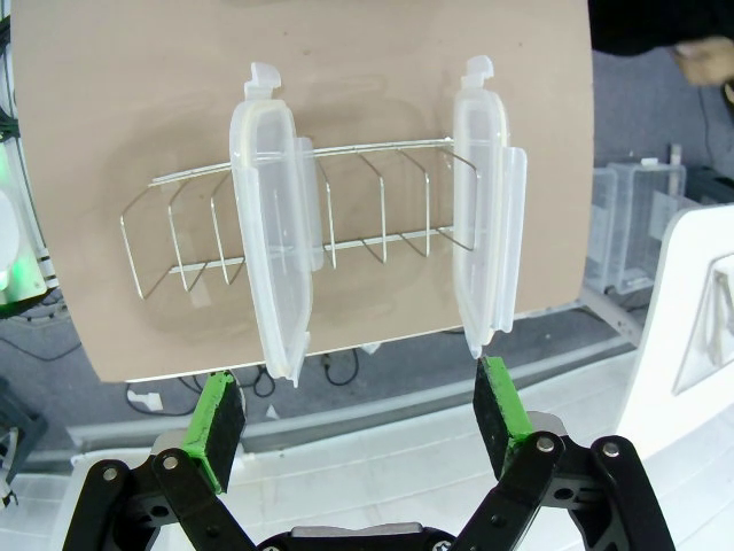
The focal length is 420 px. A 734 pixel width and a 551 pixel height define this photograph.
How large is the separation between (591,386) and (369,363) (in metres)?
1.028

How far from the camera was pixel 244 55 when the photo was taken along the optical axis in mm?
311

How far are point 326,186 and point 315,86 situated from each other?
0.092m

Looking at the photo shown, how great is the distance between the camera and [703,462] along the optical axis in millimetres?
1112

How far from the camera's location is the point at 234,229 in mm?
372

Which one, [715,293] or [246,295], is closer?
[246,295]

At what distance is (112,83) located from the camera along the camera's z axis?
0.959 ft

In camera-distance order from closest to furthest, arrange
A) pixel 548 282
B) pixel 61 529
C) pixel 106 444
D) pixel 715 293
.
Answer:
pixel 548 282
pixel 715 293
pixel 61 529
pixel 106 444

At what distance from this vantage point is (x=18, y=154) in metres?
0.380

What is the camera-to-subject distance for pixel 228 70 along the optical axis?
314 millimetres

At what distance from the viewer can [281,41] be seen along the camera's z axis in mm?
313

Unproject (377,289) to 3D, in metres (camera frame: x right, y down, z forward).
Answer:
(0.011, 0.008, 0.426)

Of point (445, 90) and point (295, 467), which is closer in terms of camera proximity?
point (445, 90)

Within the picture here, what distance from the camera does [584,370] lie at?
1.777 meters

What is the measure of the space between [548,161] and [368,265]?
0.224 metres

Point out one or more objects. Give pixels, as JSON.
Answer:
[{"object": "thin wire rack", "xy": [367, 202]}]

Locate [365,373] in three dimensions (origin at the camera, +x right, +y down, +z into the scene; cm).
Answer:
(-0.8, 35.9, 160.3)

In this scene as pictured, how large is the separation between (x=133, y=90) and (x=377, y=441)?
4.939 feet
